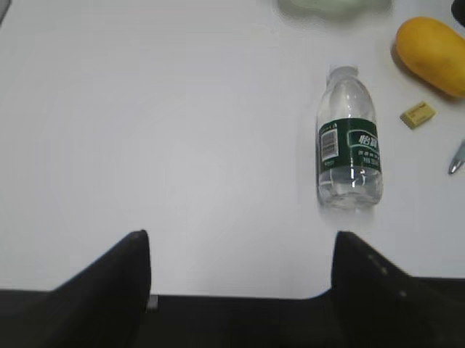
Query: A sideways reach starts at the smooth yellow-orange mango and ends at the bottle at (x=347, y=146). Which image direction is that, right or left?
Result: left
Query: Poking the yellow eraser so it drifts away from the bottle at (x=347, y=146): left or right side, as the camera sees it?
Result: left
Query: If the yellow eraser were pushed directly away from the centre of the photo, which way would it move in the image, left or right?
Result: right
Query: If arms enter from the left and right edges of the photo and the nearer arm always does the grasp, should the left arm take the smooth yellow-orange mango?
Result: no
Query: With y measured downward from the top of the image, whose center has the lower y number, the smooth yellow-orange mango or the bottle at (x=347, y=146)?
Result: the smooth yellow-orange mango
